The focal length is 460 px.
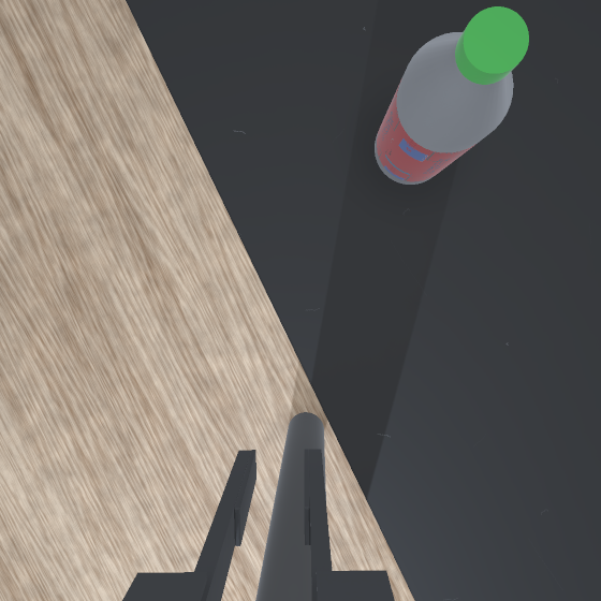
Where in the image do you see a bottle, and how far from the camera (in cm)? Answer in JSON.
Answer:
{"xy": [451, 96], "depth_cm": 24.6}

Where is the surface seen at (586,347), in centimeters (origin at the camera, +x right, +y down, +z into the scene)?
(25.9, 4.2, 41.8)

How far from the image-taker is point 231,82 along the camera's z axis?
0.41m

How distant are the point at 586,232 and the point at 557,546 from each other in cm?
29.3

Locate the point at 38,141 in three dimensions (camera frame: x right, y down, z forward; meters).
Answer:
(-0.638, -0.387, 1.123)

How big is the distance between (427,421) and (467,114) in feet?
0.92

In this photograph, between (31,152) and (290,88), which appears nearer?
(290,88)

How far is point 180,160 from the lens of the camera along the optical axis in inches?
43.83

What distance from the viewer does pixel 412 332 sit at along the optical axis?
0.42 meters

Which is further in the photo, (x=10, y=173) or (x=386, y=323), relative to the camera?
(x=10, y=173)

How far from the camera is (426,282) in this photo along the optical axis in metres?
0.42

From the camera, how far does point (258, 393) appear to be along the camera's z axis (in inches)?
45.31

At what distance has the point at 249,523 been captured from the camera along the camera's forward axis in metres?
1.18

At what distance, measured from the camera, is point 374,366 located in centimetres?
42.8

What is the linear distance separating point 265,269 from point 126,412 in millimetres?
904

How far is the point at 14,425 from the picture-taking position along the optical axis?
1183mm

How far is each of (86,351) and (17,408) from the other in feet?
0.78
